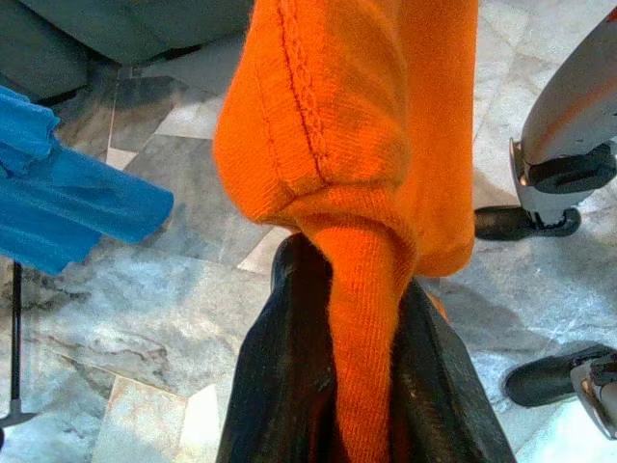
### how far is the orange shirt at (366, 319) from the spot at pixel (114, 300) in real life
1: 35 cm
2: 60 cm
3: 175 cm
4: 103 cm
4: 103 cm

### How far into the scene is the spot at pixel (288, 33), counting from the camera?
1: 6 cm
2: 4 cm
1: 6 cm

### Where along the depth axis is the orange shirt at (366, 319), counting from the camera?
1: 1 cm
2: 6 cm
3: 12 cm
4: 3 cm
2: 6 cm

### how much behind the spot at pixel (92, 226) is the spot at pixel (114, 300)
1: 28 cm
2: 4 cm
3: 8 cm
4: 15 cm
4: 15 cm

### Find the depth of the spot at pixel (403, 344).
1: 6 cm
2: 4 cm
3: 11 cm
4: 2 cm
1: 6 cm

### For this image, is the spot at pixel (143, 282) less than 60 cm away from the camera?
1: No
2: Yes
1: No

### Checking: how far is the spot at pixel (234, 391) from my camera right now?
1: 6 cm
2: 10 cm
1: 6 cm

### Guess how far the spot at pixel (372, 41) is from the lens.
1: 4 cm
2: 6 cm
2: 6 cm

